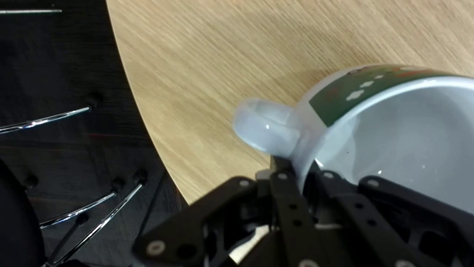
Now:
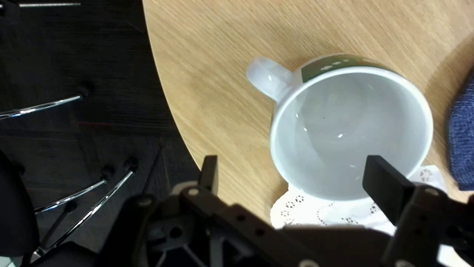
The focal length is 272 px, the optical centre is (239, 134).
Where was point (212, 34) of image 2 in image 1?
[192, 40]
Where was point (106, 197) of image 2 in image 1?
[116, 209]
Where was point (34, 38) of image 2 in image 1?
[45, 50]
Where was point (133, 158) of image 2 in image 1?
[142, 170]
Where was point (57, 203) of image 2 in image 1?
[68, 215]
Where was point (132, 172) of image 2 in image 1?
[141, 185]
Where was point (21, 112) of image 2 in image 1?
[34, 123]
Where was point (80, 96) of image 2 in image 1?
[89, 107]
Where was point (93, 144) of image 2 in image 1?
[103, 156]
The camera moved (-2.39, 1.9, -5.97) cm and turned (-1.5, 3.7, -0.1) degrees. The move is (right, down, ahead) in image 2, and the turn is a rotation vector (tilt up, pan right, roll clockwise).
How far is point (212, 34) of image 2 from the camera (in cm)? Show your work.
Match in image 1: (192, 40)
Lens distortion: small
With the camera's turn undone = (192, 40) rotated by (1.5, -3.7, 0.1) degrees = (173, 31)
Disparity in x = 173 − 212 = -39 px
Pixels from centre = 173 − 239 = -66 px
Depth = (focal length × move right − pixels from centre × move ahead) ÷ disparity = (272 × (-2.39) − (-66) × (-5.97)) ÷ (-39) = (-650.08 − 394.02) ÷ (-39) = -1044.1 ÷ (-39) = 26.8 cm
